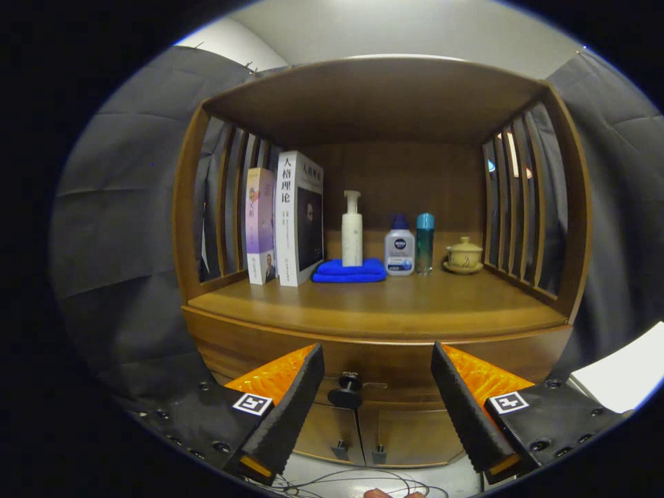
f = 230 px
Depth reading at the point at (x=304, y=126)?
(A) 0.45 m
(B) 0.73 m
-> A
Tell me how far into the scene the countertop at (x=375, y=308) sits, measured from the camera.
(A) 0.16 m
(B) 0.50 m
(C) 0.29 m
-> C
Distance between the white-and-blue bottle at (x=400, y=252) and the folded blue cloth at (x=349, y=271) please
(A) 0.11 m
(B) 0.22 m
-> A
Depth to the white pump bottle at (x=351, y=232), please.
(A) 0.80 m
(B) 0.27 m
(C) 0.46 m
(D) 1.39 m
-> C
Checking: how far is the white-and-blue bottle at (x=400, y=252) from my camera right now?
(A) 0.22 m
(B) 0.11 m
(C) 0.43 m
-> C
